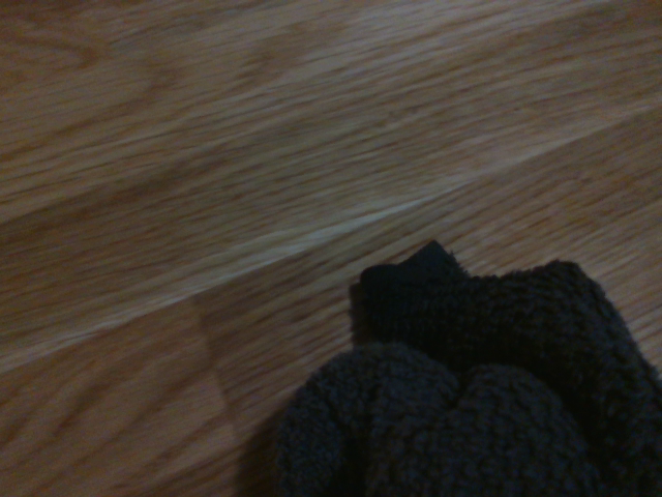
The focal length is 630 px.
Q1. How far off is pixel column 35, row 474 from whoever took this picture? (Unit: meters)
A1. 0.141 meters

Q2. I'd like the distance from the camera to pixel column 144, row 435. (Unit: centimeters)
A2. 14.4 centimeters

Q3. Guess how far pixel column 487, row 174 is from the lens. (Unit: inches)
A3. 6.7 inches

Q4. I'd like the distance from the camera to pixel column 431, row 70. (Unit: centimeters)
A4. 18.3 centimeters

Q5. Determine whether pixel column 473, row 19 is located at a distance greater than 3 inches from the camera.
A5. yes

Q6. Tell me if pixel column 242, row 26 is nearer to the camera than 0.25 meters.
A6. yes

